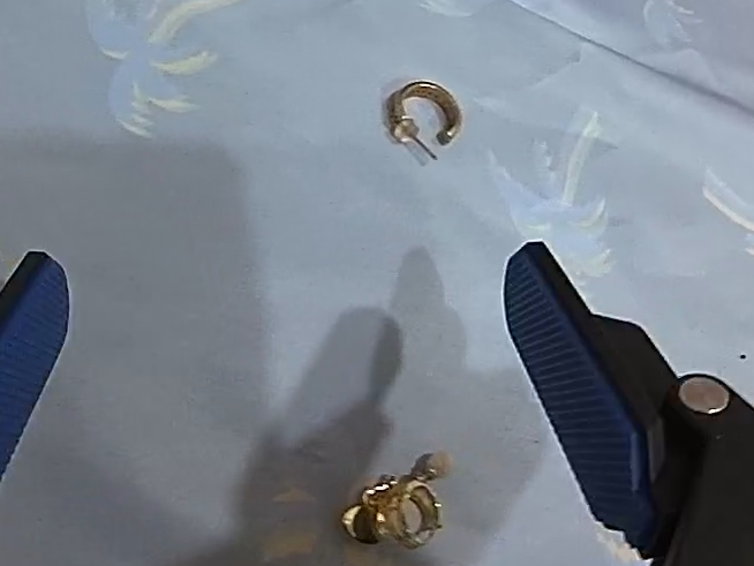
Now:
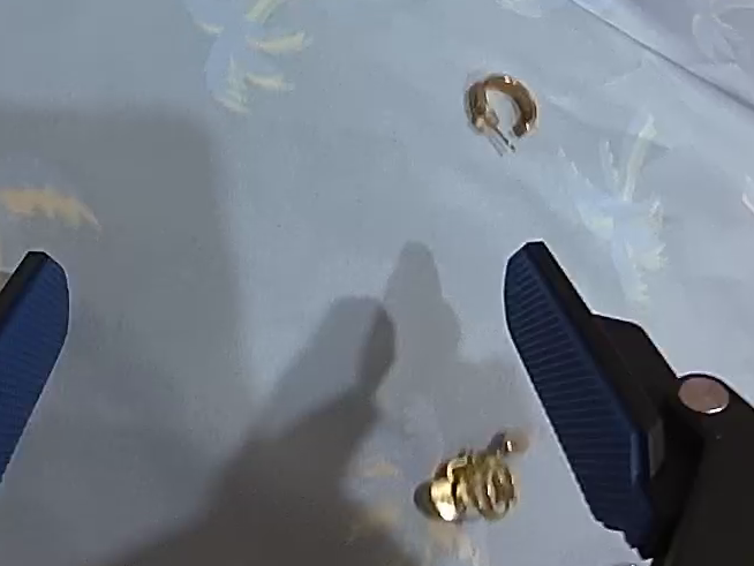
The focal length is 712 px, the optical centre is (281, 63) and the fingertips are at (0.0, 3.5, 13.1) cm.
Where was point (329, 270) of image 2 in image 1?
[236, 291]
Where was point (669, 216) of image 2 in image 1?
[616, 217]
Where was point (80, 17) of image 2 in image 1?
out of view
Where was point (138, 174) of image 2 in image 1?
[41, 202]
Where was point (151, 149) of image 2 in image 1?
[54, 177]
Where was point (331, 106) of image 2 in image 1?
[238, 124]
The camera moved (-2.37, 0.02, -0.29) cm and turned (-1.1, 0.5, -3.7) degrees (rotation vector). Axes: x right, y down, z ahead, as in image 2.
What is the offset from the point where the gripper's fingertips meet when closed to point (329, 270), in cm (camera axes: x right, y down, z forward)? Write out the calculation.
Same point in image 1: (236, 291)
Lens distortion: small
Corrected for the turn = (236, 291) rotated by (1.1, -0.5, 3.7) degrees = (216, 273)
Disparity in x = 216 - 329 = -113 px
Pixels from centre = 216 - 281 = -65 px
Depth = (focal length × move right - pixels from centre × move ahead) / disparity = (712 × (-2.37) - (-65) × (-0.29)) / (-113) = (-1687.44 - 18.85) / (-113) = -1706.29 / (-113) = 15.1 cm
Right of the camera = (x - centre x) × depth / focal length = (329 - 281) × 15.1 / 712 = 1.0 cm
Down from the camera = (y - centre y) × depth / focal length = (270 - 63) × 15.1 / 712 = 4.4 cm
Offset = (right, down, depth) - fingertips = (1.0, 4.4, 15.1) - (0.0, 3.5, 13.1) = (1.0, 0.9, 2.0) cm
If I closed now, would that point be between the fingertips? no
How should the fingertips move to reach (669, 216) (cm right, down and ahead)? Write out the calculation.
Same point in image 1: (616, 217)
Lens distortion: too large to triangulate
Depth by eye ≈ 17.0 cm
Right of the camera ≈ 10.6 cm
Down from the camera ≈ 4.2 cm
Offset = (right, down, depth) - fingertips = (10.6, 4.2, 17.0) - (0.0, 3.5, 13.1) = (10.6, 0.7, 3.9) cm
If I closed now, would that point be between the fingertips? no
